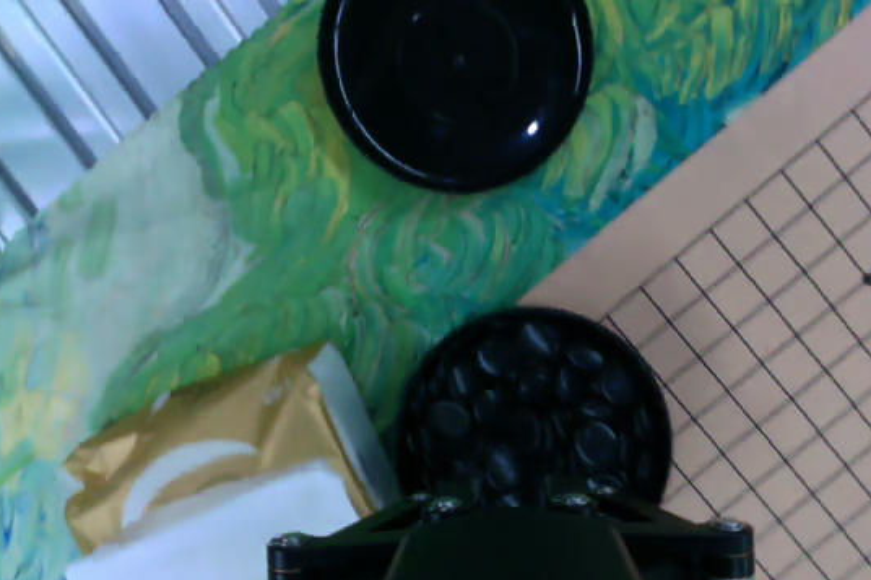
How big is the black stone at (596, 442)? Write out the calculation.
Real size ~ 2.5 cm
Edge pixels: (594, 421), (599, 472)
Apparent size = sqrt((599 - 594)**2 + (472 - 421)**2) = 51 px
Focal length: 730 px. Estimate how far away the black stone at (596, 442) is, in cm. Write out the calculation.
Depth = focal length * real size / apparent size = 730 * 2.5 / 51 = 35.8 cm
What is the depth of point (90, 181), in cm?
36.9
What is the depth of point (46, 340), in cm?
37.6
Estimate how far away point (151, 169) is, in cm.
36.9
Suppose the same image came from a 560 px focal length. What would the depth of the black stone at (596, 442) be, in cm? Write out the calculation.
Depth = focal length * real size / apparent size = 560 * 2.5 / 51 = 27.5 cm
